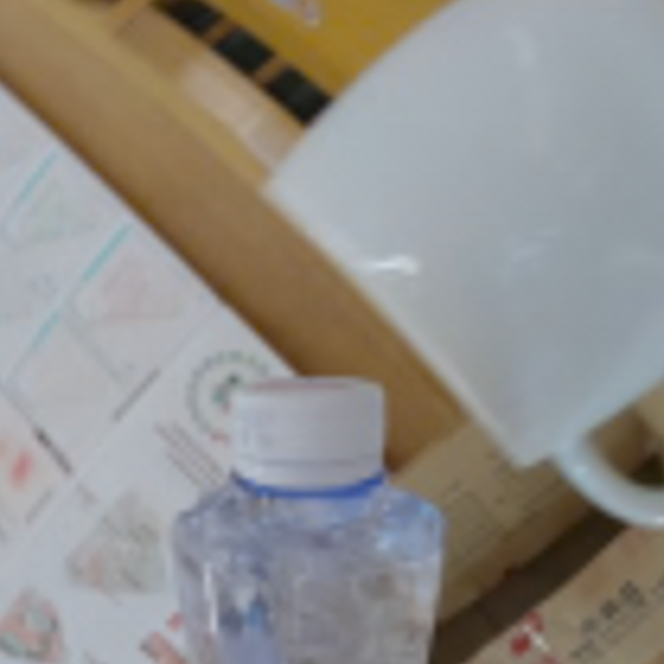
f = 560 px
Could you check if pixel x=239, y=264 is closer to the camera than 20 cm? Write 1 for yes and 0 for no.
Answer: 0
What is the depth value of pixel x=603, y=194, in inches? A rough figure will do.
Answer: About 3 in
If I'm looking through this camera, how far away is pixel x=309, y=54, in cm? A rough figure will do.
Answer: About 38 cm
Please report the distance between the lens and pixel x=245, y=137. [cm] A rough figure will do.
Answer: About 49 cm
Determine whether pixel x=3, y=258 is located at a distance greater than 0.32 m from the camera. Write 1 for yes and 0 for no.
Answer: 1
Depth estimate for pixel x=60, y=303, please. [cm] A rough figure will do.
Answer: About 51 cm
